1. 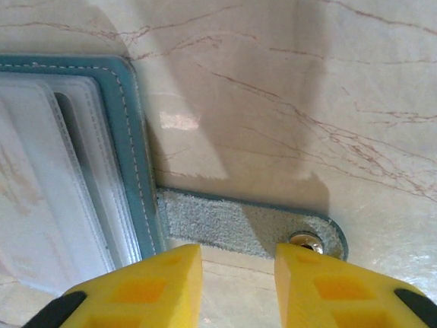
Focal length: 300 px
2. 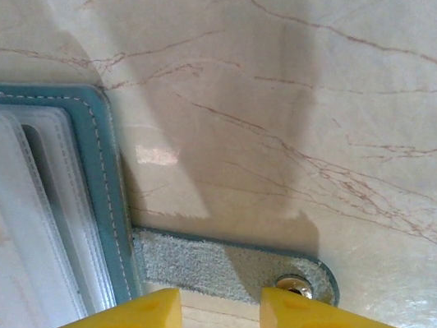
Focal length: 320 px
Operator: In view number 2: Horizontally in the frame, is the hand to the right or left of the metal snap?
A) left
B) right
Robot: A
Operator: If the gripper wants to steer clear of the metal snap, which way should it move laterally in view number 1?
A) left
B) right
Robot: A
